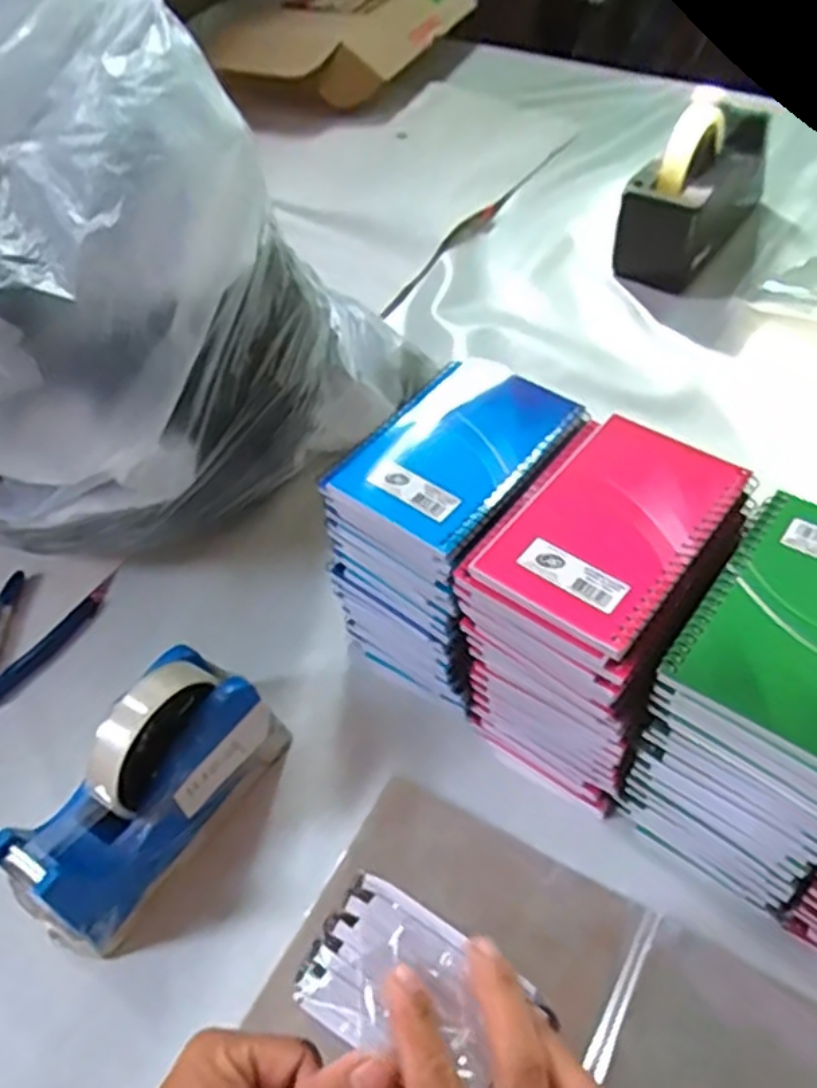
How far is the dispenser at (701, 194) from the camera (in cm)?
79.0
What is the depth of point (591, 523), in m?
0.398
